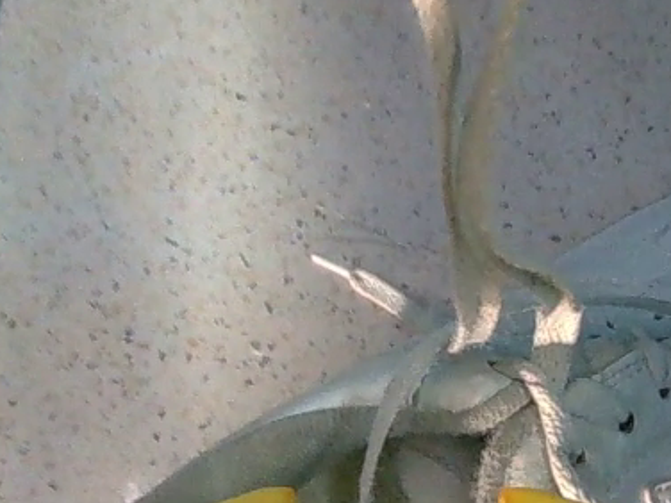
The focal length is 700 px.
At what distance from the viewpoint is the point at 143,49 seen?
35.7cm

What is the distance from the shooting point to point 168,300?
282 millimetres

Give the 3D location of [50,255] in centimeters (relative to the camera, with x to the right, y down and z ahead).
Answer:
(-12.0, 0.2, 30.5)

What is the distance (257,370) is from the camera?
259 millimetres

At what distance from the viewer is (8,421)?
271mm

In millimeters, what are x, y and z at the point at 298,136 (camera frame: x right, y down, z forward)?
(-15, -50, 309)

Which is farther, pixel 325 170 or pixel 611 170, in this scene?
pixel 325 170

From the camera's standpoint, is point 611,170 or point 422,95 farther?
point 422,95

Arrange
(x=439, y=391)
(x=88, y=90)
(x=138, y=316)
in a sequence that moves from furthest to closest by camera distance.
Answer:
(x=88, y=90), (x=138, y=316), (x=439, y=391)

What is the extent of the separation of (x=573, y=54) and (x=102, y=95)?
22.1 centimetres

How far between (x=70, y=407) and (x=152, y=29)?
0.196 metres

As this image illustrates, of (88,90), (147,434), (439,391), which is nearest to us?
(439,391)

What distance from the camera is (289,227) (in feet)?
0.941

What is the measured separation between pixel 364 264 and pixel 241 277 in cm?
4.9

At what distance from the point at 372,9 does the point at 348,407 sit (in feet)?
0.787

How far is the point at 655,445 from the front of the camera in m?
0.136

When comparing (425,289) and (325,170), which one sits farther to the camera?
(325,170)

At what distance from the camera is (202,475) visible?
0.154 meters

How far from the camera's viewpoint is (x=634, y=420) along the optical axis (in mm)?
133

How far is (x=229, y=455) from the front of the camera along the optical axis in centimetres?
15.6

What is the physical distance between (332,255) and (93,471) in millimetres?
117

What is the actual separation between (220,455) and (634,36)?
0.252 m

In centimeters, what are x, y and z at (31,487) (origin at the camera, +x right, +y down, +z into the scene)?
(-10.9, 8.5, 25.6)
